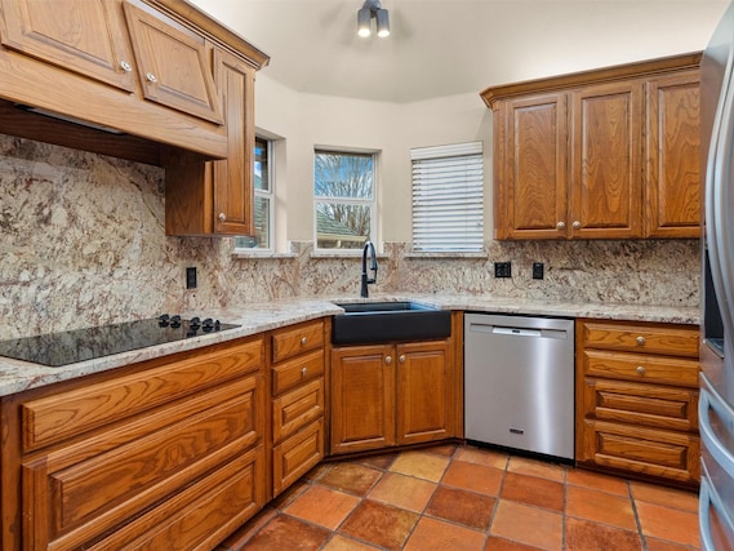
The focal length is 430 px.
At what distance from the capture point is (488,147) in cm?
327

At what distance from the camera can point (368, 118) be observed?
11.3 feet

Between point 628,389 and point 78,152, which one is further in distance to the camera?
point 628,389

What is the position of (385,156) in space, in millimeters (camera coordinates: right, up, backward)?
(145, 974, -3525)

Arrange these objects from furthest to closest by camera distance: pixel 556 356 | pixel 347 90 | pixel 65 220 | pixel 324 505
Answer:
pixel 347 90, pixel 556 356, pixel 324 505, pixel 65 220

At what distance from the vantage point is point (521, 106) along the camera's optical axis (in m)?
2.85

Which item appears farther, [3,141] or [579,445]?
[579,445]

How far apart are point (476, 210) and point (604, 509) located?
6.82 feet

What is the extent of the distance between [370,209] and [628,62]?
76.9 inches

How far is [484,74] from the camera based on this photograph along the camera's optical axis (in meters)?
3.18

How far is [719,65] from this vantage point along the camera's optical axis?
3.66ft

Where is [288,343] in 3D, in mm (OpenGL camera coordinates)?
(-388, -335, -2094)

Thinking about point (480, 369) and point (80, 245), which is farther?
point (480, 369)

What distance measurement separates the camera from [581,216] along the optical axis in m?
2.74

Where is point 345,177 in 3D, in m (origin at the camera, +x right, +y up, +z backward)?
(-0.18, 0.81, -3.52)

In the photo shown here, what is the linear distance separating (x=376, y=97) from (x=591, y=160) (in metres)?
1.66

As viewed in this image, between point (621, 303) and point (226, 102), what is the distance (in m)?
2.71

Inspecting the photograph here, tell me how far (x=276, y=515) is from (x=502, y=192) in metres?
2.34

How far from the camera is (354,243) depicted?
11.6 ft

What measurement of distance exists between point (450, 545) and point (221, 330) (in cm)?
131

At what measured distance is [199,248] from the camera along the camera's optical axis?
2424mm

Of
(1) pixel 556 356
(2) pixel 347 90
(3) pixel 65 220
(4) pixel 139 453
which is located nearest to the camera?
(4) pixel 139 453

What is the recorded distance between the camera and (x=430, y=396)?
267cm
